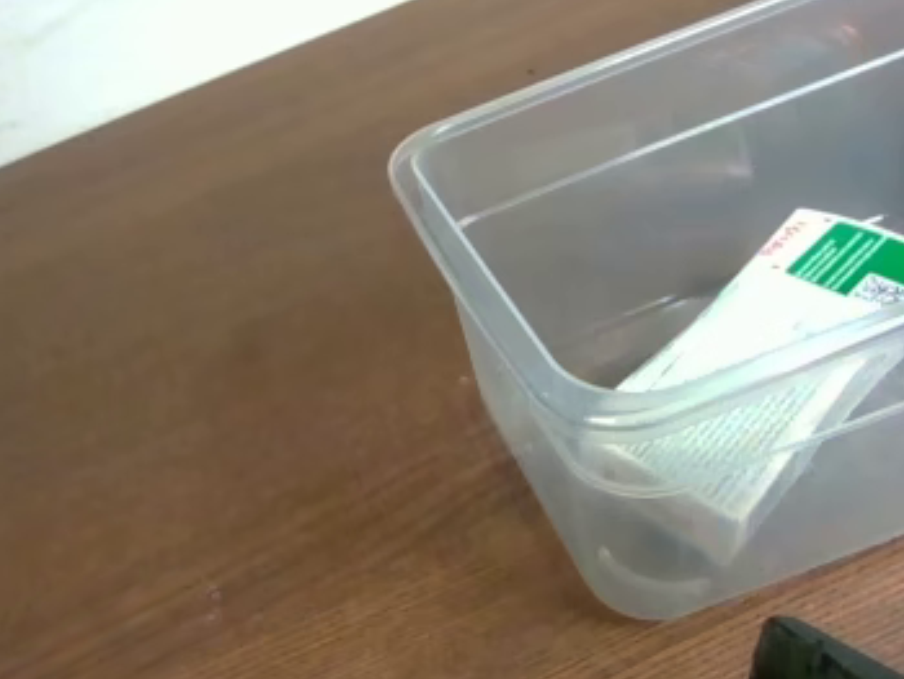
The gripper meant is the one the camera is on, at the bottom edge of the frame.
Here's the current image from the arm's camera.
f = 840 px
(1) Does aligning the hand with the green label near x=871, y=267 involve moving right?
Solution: yes
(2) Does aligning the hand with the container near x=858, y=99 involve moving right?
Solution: yes
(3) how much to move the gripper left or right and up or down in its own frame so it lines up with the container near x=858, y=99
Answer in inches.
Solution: 6.7 inches right; 1.2 inches up
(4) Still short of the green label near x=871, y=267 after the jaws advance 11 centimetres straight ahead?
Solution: yes
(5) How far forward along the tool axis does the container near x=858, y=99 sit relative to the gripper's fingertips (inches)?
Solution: about 8.6 inches
